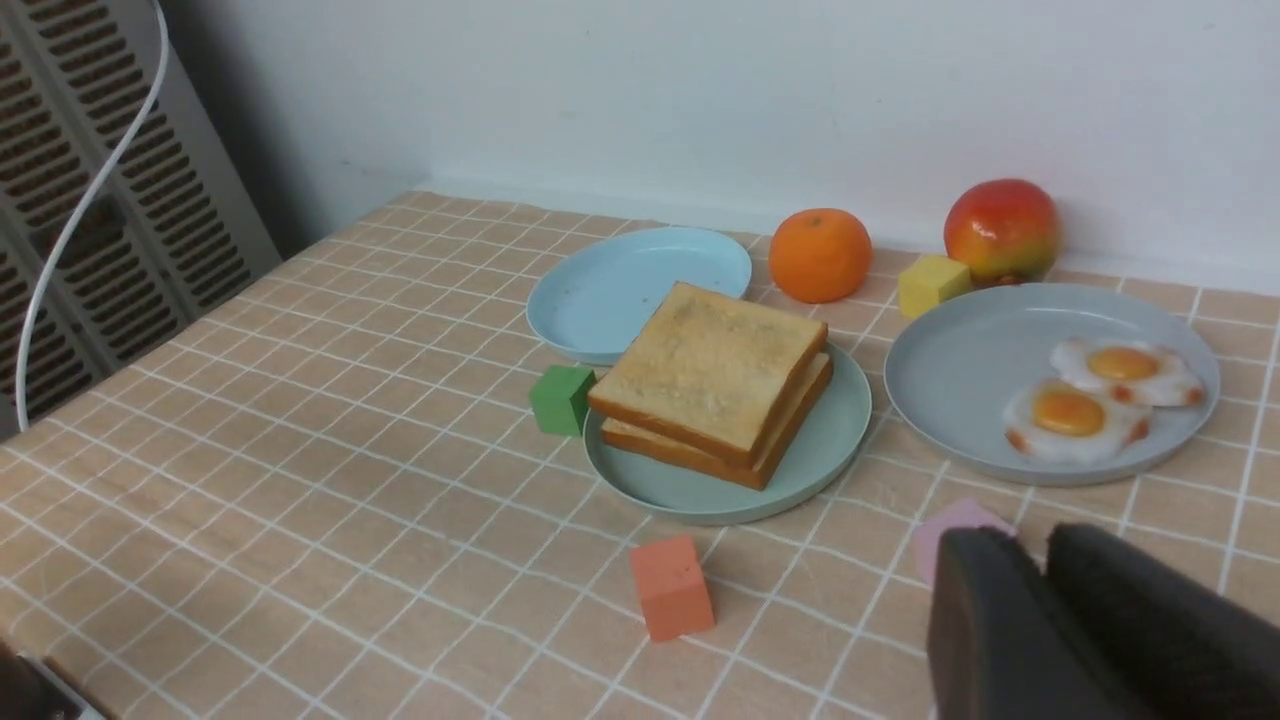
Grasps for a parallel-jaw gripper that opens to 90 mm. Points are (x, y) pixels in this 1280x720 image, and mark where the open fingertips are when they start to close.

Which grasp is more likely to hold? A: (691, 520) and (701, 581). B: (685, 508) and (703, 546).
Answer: B

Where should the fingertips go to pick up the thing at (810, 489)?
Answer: [[708, 505], [735, 549]]

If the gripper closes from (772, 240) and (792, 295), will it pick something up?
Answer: No

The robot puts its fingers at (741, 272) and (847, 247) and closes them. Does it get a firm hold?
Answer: No

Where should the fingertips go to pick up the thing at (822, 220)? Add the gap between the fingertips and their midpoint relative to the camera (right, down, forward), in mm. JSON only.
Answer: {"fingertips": [[764, 271], [877, 241]], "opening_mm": 89, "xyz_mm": [123, -92, 693]}

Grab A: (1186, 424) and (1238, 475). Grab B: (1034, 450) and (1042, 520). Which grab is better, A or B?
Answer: B

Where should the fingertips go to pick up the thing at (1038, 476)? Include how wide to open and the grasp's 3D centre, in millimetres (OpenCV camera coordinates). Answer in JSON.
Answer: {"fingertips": [[1045, 458], [1047, 504]], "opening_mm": 36, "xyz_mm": [213, 58, 501]}

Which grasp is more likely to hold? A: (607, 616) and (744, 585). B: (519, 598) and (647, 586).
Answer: A

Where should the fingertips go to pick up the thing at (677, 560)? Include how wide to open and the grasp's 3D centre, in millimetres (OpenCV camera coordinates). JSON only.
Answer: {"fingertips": [[624, 612], [725, 585]], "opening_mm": 56, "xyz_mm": [8, 119, 483]}

